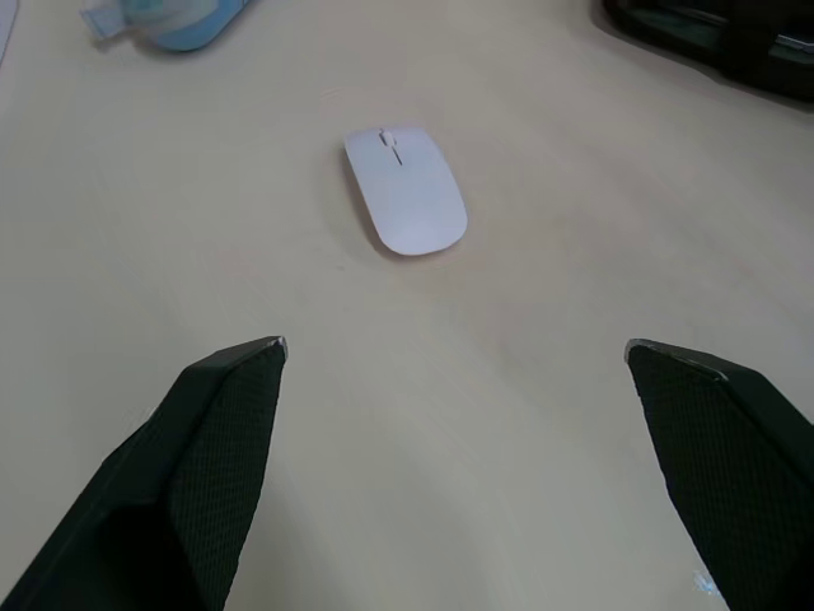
Question: What's the grasp width for the mouse at (x=405, y=178)?
Options: 3 centimeters | 6 centimeters
Answer: 6 centimeters

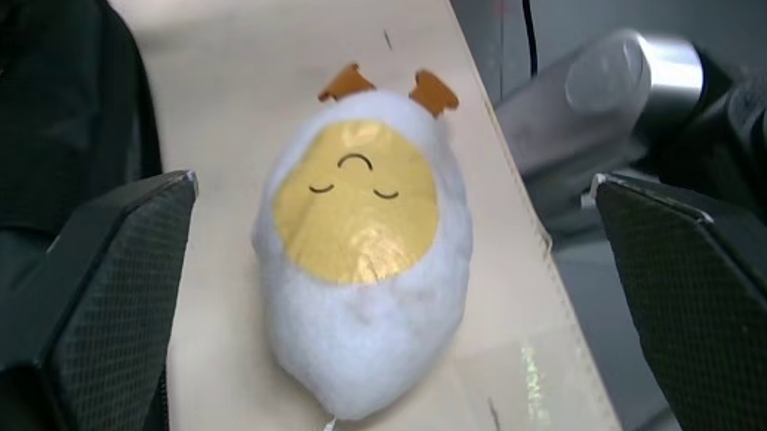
Question: What's the grasp width for the yellow-white plush charm?
Options: 3 centimeters | 7 centimeters
Answer: 7 centimeters

